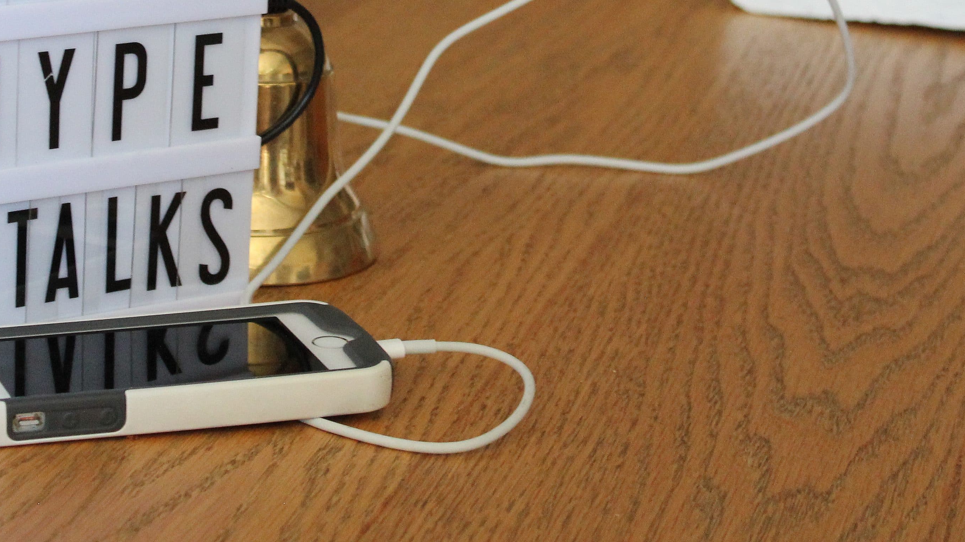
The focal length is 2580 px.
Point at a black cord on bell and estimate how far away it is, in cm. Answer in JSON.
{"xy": [317, 63], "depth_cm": 73.8}
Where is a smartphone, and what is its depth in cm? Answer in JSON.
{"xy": [147, 374], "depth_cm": 66.0}
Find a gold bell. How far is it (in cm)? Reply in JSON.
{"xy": [283, 36], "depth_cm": 73.6}
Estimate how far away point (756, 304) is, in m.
0.744
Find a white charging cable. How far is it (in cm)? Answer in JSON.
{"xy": [540, 159], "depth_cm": 83.3}
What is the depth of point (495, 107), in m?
0.889
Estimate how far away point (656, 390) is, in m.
0.693
